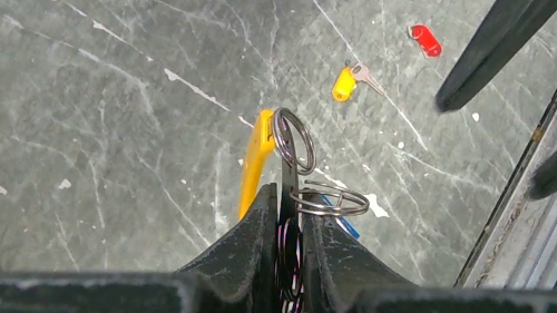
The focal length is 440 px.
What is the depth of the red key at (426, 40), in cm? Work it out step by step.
Real size ≈ 5.2 cm
Edge pixels: (413, 25), (439, 55)
Size in the image = √((439 - 413)² + (55 - 25)²) = 40 px
Distance from the camera = focal length · real size / size in the image = 440 · 5.2 / 40 = 57.2 cm
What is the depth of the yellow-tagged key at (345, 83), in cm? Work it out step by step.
Real size ≈ 4.1 cm
Edge pixels: (337, 100), (351, 72)
Size in the image = √((351 - 337)² + (100 - 72)²) = 31 px
Distance from the camera = focal length · real size / size in the image = 440 · 4.1 / 31 = 58.2 cm
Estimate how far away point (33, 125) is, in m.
0.519
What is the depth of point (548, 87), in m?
0.573
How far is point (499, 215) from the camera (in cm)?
52.3
